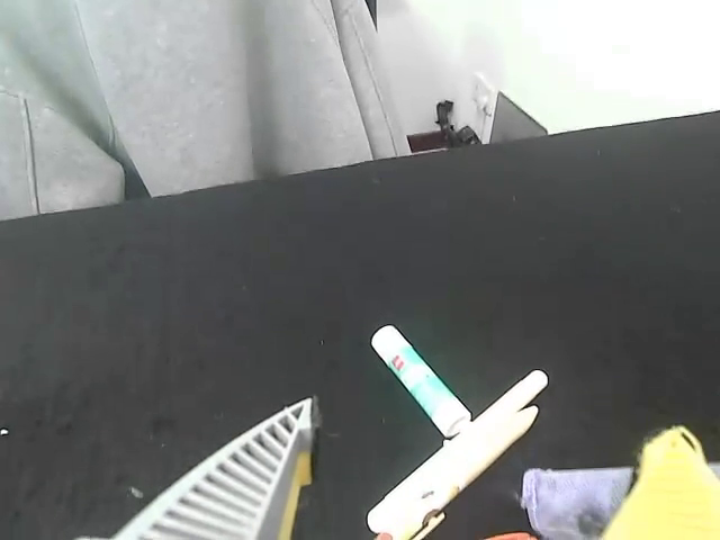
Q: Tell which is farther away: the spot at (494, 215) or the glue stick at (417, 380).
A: the spot at (494, 215)
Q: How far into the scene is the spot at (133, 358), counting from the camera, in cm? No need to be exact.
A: 35cm
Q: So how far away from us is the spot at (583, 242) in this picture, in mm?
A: 394mm
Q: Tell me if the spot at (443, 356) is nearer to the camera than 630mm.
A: yes
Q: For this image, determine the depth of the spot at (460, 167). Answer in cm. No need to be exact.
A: 47cm
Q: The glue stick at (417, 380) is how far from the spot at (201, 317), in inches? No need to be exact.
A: 6in
